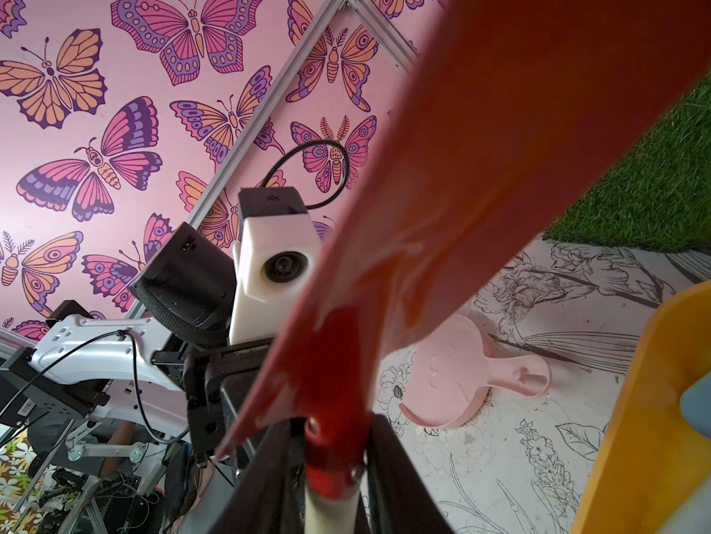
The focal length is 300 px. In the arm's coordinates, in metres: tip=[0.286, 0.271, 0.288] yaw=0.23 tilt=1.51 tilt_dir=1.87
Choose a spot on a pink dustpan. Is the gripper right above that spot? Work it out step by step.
Pink dustpan: at (463, 374)
Going straight down, the gripper lands: below the image
Offset right in the image ≈ -0.054 m
Offset up in the image ≈ 0.201 m
Image right, in the arm's axes = (cos(yaw), sin(yaw)) = (cos(0.23), sin(0.23)) = (0.974, 0.228)
Image up, in the arm's axes = (-sin(yaw), cos(yaw)) = (-0.228, 0.974)
Move = offset right × image right + offset up × image up = -0.054 × (0.974, 0.228) + 0.201 × (-0.228, 0.974) = (-0.098, 0.183) m
New position = tip + move = (0.286, 0.271) + (-0.098, 0.183) = (0.188, 0.454) m
Distance to move = √((-0.098)² + 0.183²) = 0.208 m
Lined up (within 0.02 m)? 0.208 ≥ 0.02, so no
